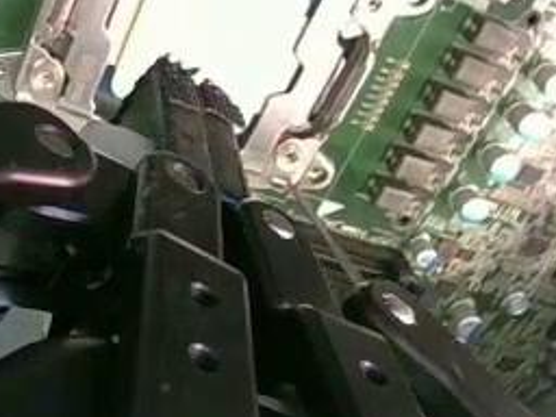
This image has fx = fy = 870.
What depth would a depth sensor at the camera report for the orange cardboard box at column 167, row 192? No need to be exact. not visible
Find which of the spot at pixel column 392, row 181 and the spot at pixel column 179, row 46 lies farther from the camera. the spot at pixel column 392, row 181
Give a pixel on a chip, and its distance along the optical axis in meters. column 235, row 14, 0.21 metres
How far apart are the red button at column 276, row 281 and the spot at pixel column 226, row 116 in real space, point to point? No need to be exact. red button not found
What's the camera's distance to the spot at pixel column 422, row 261? No need to be exact. 0.26 metres
